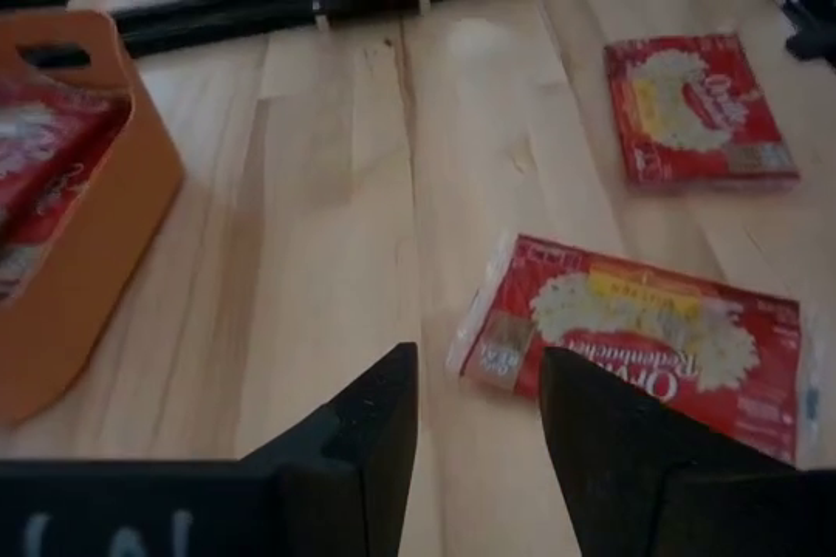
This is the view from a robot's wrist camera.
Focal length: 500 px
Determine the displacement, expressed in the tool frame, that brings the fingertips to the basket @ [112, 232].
Left by 234 mm, down by 27 mm, forward by 231 mm.

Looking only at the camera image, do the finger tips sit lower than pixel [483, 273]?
Yes.

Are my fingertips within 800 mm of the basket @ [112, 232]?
Yes.

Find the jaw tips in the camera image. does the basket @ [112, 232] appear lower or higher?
Higher.

